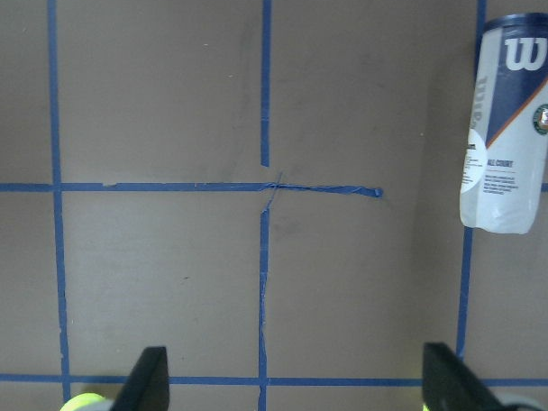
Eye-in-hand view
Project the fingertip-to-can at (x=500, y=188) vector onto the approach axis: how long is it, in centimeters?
26.5 cm forward.
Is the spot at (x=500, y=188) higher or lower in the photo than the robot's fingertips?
The spot at (x=500, y=188) is higher in the photo.
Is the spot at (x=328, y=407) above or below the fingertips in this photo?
In the photo, the spot at (x=328, y=407) is below the fingertips.
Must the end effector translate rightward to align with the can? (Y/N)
Y.
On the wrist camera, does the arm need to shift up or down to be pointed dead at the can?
It's up.
